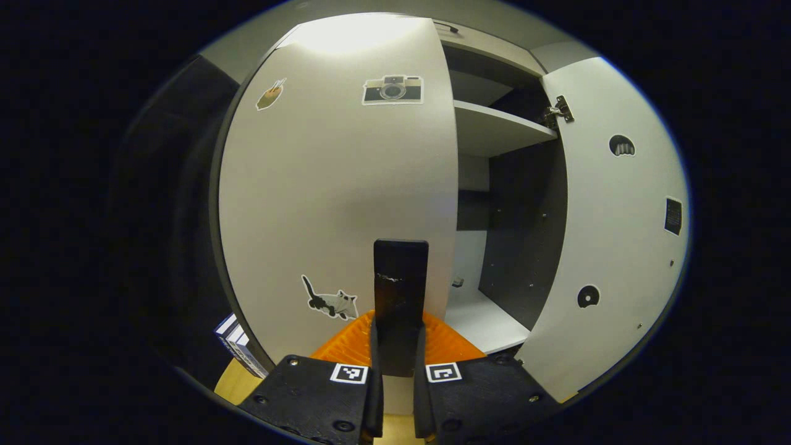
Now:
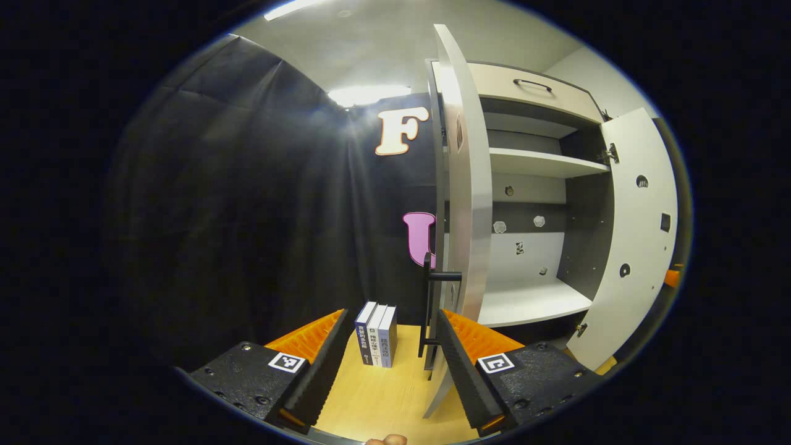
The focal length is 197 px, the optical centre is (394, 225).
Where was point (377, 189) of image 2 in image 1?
hidden
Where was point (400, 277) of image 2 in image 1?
hidden
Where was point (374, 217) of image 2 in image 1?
hidden
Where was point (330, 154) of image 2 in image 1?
hidden
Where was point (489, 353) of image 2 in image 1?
on the gripper
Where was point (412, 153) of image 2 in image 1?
hidden
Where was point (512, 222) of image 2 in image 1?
hidden
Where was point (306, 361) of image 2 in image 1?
on the gripper
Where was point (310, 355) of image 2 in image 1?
on the gripper
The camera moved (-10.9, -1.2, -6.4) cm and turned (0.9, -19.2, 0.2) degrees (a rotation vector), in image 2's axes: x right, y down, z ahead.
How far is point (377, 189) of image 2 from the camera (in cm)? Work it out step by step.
Same point in image 1: hidden, so can't triangulate
Estimated depth ~ 66.2 cm
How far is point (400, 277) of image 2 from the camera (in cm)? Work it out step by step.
Same point in image 1: hidden, so can't triangulate
Estimated depth ~ 68.6 cm
